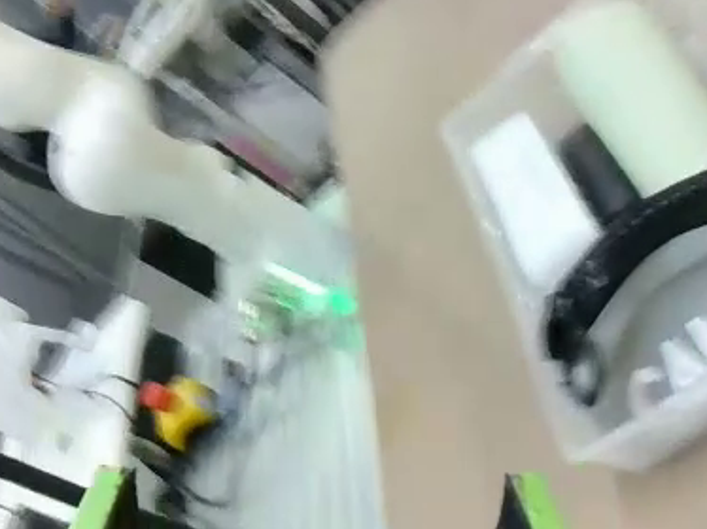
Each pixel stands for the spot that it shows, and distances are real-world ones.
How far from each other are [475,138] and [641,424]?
0.897 ft

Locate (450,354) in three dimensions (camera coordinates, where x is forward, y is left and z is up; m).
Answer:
(0.497, -0.072, -0.066)

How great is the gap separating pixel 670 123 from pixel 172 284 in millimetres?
2190

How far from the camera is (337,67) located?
2.879 feet

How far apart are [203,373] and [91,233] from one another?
271.1cm

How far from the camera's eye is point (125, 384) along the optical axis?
3.211 ft

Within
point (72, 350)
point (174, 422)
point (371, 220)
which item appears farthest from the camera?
point (72, 350)

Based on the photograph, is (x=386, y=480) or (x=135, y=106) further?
(x=135, y=106)

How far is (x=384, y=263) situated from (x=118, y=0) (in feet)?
16.756

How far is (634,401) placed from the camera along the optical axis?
0.325m

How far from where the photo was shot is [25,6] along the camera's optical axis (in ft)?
13.517

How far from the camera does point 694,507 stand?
31.0cm

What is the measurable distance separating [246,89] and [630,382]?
2.237 m

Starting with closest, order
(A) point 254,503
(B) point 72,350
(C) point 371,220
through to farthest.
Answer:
(C) point 371,220, (A) point 254,503, (B) point 72,350

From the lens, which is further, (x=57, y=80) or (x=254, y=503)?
(x=254, y=503)

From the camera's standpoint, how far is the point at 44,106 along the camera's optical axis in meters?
0.715

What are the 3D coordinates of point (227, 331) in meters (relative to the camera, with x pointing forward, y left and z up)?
(1.037, 0.193, -0.104)

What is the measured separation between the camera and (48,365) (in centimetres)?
110.8

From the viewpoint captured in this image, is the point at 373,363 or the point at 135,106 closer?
the point at 373,363

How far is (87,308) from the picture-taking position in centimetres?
324.0

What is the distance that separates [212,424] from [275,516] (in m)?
0.206

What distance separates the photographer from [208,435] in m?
0.934

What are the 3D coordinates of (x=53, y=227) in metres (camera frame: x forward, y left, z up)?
(3.267, 1.532, 0.195)
